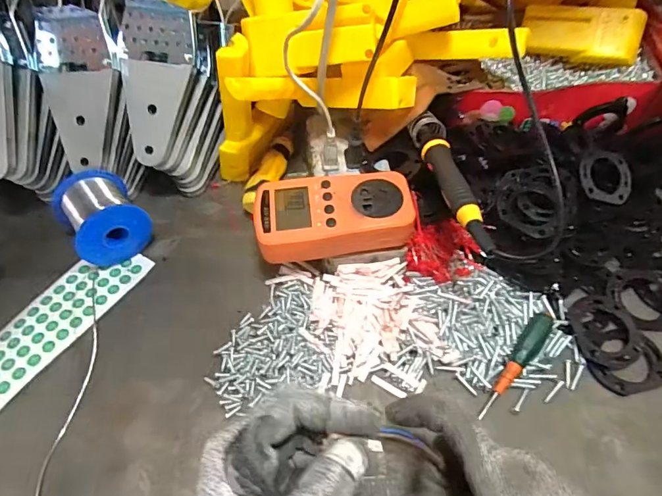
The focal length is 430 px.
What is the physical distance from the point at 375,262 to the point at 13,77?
345mm

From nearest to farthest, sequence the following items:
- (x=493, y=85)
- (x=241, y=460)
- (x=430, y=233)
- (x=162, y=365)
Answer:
(x=241, y=460) → (x=162, y=365) → (x=430, y=233) → (x=493, y=85)

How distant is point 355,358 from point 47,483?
22.8 centimetres

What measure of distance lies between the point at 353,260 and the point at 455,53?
21.6cm

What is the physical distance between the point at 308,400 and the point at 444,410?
7.6 cm

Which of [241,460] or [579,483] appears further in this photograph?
[579,483]

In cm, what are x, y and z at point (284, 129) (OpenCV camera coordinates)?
(-5.2, -13.2, 47.9)

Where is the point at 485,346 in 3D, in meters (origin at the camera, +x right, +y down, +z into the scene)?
(0.122, 0.078, 0.339)

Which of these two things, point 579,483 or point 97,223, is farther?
point 97,223

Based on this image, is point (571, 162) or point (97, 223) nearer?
point (97, 223)

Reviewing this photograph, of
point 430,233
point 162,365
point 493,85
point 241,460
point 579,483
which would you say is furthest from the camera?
point 493,85

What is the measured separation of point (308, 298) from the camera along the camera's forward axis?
14.45 inches

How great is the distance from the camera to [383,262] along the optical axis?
0.373m

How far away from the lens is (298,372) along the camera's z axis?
33.1 cm

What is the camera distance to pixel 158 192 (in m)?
0.443

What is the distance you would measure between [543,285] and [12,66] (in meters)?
0.483

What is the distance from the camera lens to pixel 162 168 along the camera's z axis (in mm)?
407

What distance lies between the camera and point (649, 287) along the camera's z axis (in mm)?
372

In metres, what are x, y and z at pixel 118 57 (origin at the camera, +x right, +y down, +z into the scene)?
(-0.188, -0.169, 0.381)

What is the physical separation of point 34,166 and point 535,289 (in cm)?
46.0

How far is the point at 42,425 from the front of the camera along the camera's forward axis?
0.312 meters

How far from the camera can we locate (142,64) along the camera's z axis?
0.379 meters

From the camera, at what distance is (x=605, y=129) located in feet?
1.434
